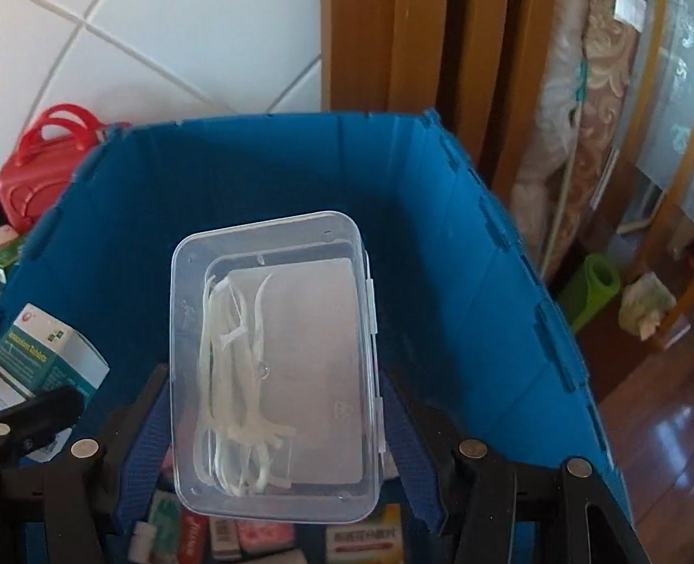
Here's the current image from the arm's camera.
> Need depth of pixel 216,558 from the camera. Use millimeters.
306 mm
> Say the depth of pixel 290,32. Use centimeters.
62.3 cm
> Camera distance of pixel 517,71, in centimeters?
69.2 cm
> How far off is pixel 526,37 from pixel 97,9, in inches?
33.3 in
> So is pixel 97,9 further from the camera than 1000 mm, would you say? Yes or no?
no
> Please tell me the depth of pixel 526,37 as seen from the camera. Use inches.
25.0 in
